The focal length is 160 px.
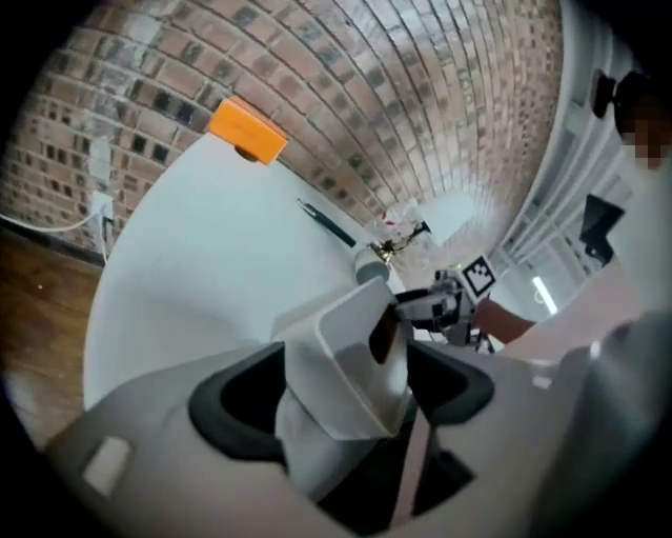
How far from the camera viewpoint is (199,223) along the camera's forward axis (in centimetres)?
12.9

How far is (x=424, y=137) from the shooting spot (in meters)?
0.42

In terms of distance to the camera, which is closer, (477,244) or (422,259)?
(422,259)

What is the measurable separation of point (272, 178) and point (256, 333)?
318 mm

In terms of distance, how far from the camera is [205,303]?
0.10 metres

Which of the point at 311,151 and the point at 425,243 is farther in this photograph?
the point at 425,243

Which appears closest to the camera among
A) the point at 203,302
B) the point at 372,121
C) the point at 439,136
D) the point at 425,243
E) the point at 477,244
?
the point at 203,302

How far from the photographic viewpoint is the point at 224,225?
155 mm

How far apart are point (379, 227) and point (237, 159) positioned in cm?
43.1

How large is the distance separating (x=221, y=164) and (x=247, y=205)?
3.73 inches

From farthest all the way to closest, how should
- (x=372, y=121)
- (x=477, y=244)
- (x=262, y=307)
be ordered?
(x=477, y=244) → (x=372, y=121) → (x=262, y=307)

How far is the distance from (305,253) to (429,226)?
406 mm

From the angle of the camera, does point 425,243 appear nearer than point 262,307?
No

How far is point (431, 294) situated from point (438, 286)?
18mm

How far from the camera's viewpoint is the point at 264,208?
22.8 centimetres

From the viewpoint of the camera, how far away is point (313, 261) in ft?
0.85

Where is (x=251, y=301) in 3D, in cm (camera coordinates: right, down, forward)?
(-7.9, 3.1, 13.8)

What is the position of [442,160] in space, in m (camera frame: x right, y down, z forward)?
(0.449, -0.462, 0.514)

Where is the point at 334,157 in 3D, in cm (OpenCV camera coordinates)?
(-0.5, -34.4, 42.8)

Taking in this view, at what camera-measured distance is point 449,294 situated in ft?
0.69

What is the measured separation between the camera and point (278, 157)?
1.230 ft

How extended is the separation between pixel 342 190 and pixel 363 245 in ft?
0.72

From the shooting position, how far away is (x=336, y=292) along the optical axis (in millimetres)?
260
